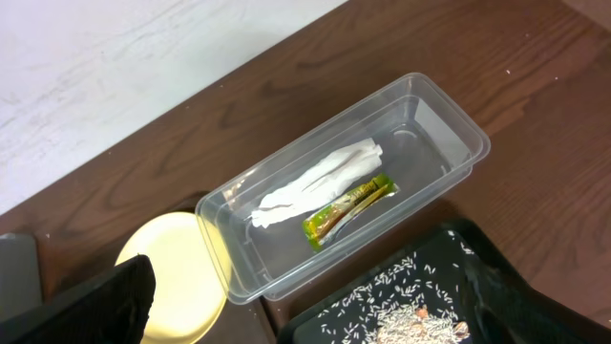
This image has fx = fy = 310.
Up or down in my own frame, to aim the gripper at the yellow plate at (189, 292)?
The gripper should go down.
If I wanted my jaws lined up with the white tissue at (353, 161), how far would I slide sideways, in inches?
3 inches right, approximately.
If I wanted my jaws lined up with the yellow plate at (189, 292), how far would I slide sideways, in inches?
6 inches left, approximately.
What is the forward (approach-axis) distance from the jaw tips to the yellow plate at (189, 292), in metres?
0.25 metres.
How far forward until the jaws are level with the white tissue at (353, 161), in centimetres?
It's 32 centimetres.
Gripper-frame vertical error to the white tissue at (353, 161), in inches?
Go 4 inches down.
